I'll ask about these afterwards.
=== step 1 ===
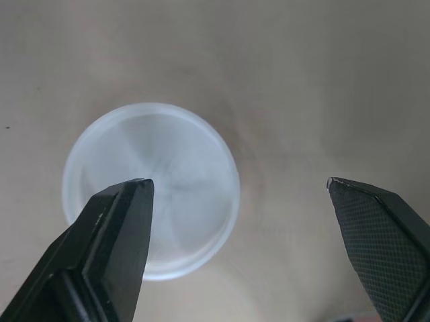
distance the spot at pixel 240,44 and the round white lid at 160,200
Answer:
7.2 cm
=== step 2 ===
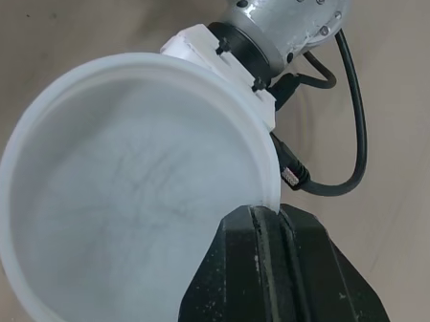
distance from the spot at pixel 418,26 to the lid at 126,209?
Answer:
37.4 cm
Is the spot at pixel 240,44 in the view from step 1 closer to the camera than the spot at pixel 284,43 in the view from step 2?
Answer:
yes
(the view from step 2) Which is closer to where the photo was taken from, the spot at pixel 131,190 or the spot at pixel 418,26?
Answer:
the spot at pixel 131,190
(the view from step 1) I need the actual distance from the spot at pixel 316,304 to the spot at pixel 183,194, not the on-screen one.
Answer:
7.2 cm
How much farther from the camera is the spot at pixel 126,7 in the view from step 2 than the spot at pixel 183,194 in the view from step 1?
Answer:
13.9 cm
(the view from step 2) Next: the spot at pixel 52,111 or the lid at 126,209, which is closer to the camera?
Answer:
the spot at pixel 52,111
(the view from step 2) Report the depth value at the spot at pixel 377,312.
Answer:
5.9 cm
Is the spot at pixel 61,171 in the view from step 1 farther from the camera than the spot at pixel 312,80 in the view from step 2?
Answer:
no
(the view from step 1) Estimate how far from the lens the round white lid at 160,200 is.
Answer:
10.9 cm
